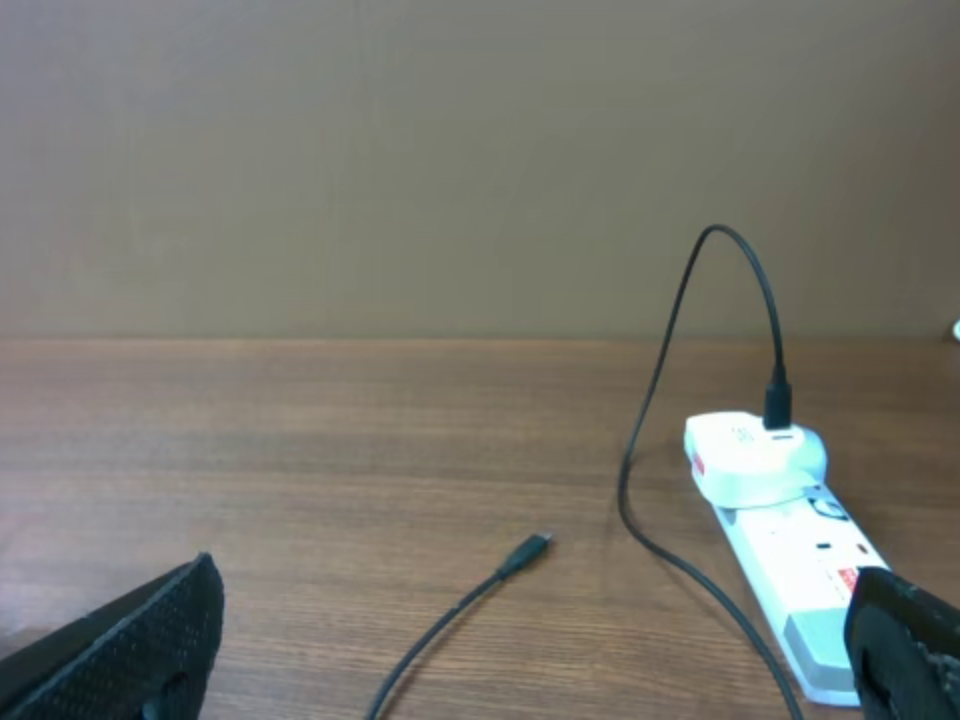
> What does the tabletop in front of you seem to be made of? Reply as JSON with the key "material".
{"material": "wood"}
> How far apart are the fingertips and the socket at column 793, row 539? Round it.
0.27 m.
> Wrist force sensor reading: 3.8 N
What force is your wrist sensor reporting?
My wrist force sensor reads 3.8 N.
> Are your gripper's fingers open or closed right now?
Open
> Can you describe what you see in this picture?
A black cable runs from a white adapter on a white power strip, and a cable end with a connector lies loose on a brown surface between two dark gripper fingers.
